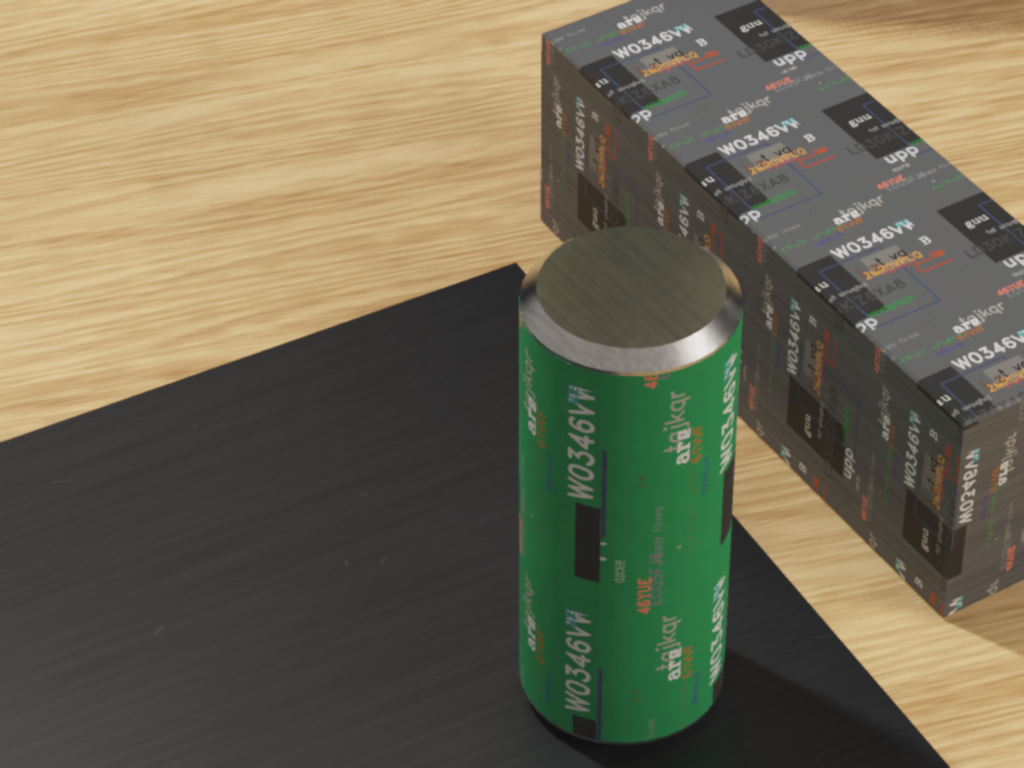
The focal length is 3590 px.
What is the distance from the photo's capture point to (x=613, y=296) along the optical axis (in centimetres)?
84.5

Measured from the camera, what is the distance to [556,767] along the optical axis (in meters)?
0.914

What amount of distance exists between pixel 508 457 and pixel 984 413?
0.497 feet

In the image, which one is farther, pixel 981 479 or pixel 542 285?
pixel 981 479

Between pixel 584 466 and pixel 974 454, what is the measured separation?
0.393 feet

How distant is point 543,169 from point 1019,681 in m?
0.228

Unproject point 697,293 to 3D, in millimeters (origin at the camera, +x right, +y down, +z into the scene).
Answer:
(44, -21, 846)

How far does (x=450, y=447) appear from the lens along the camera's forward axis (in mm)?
1004

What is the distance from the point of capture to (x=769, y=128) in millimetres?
1000

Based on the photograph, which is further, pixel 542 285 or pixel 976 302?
pixel 976 302

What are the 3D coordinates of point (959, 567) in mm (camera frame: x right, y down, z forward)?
(118, 48, 944)

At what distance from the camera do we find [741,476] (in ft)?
3.268

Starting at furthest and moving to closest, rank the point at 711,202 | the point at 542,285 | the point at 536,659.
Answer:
the point at 711,202
the point at 536,659
the point at 542,285

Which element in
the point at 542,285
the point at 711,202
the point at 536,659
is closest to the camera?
the point at 542,285

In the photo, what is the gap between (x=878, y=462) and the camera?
0.953 m

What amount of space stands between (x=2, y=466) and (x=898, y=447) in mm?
250

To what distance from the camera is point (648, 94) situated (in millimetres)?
1012

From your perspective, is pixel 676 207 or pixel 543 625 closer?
pixel 543 625

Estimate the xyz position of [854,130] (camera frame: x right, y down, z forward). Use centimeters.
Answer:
(9.5, -7.1, 99.9)

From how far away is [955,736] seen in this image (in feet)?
3.026

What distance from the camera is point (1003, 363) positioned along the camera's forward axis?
3.035 feet

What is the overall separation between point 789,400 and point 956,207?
0.070 metres

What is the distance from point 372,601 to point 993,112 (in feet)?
0.939
